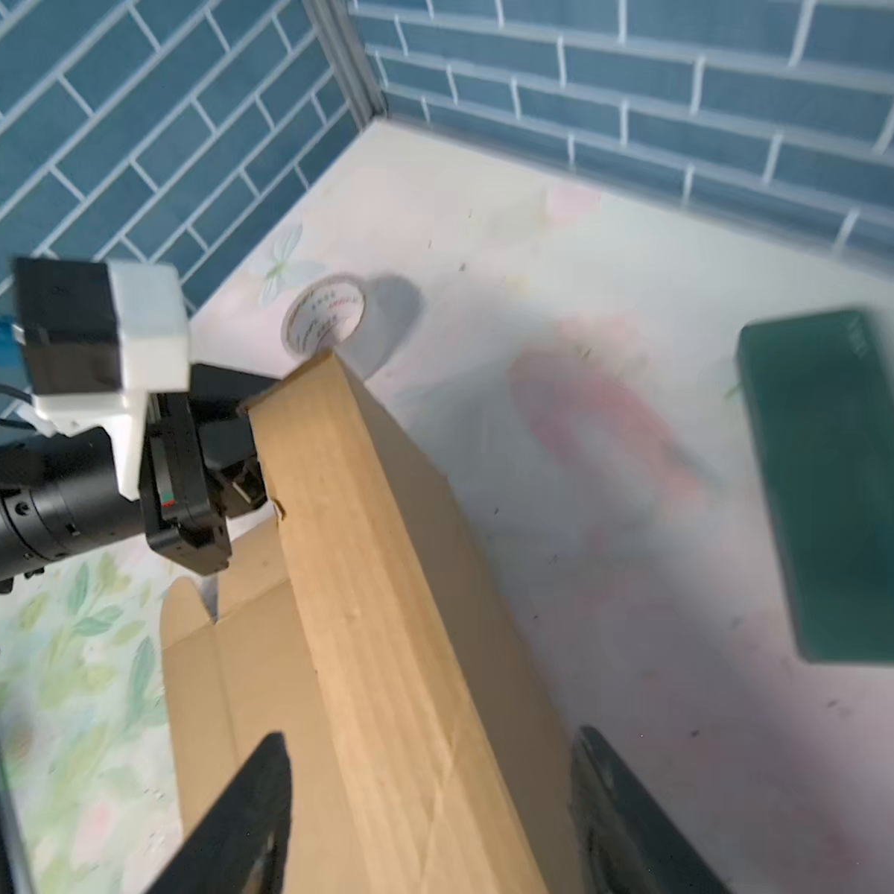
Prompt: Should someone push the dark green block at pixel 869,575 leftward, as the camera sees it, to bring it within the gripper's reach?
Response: yes

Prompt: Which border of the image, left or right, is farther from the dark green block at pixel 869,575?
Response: left

